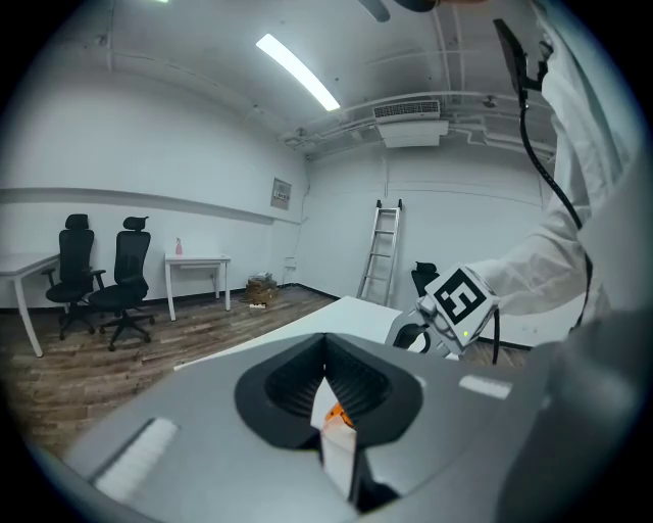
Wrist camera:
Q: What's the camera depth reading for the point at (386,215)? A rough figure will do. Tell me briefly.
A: Maybe 7 feet.
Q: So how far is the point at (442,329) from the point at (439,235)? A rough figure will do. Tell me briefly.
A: Around 7 feet, point to point.
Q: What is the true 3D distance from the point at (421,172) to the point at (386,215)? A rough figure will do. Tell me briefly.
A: 3 feet or so.
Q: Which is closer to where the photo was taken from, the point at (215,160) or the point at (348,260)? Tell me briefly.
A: Should be the point at (215,160).
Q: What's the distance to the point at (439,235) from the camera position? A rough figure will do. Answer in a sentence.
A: The depth is 6 feet.
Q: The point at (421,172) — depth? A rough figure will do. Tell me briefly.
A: 6 feet, roughly.
